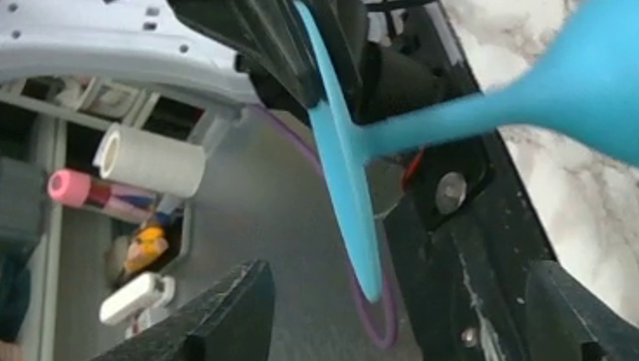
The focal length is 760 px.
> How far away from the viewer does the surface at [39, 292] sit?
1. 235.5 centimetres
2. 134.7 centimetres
1.
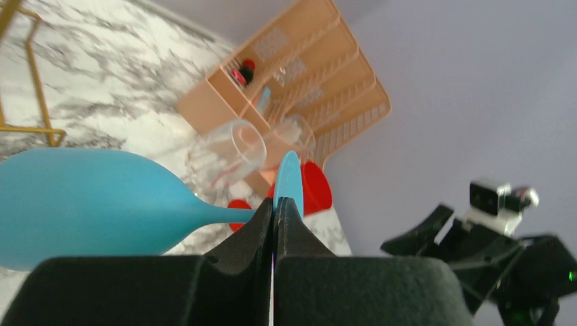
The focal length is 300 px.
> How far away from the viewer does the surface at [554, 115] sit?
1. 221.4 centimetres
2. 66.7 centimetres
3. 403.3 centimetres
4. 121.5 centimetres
2.
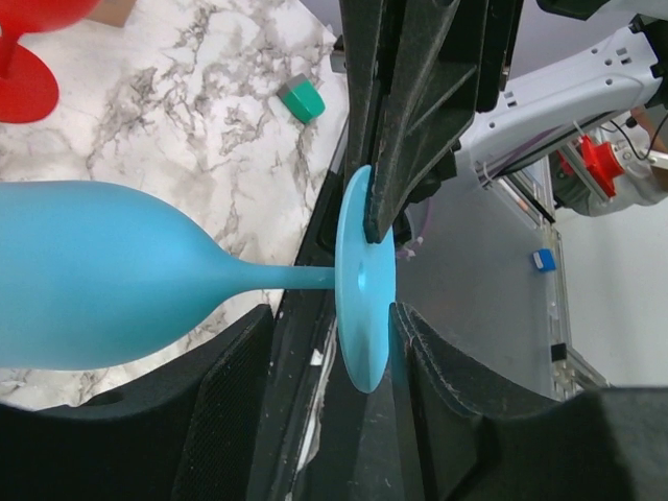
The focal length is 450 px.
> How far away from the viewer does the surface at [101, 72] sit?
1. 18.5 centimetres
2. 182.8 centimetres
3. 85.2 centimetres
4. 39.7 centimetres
4.
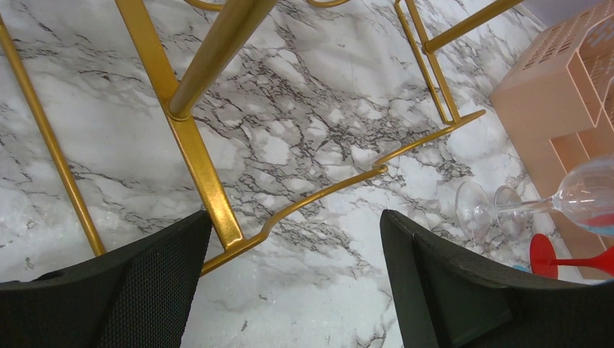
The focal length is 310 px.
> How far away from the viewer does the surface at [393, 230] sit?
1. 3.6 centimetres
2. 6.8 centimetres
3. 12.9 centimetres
3.
